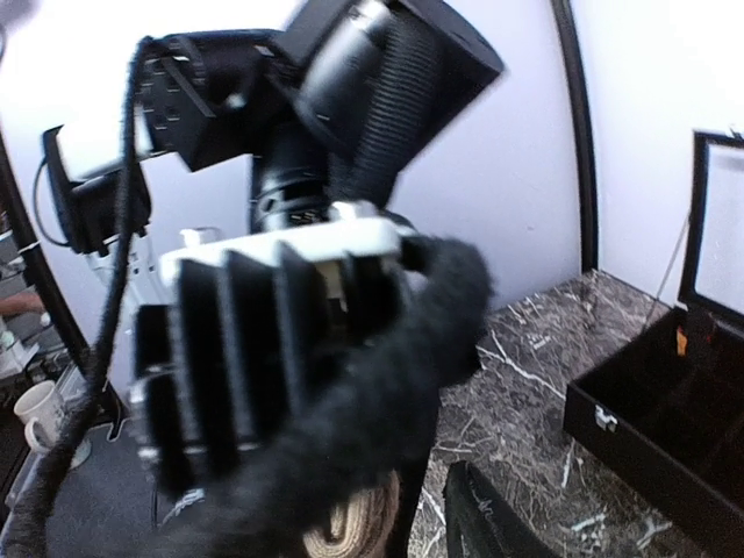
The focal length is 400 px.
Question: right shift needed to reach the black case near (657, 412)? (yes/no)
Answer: yes

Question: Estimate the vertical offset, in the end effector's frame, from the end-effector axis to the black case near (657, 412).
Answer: 18.7 centimeters down

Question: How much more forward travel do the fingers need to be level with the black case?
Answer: 18.0 centimeters

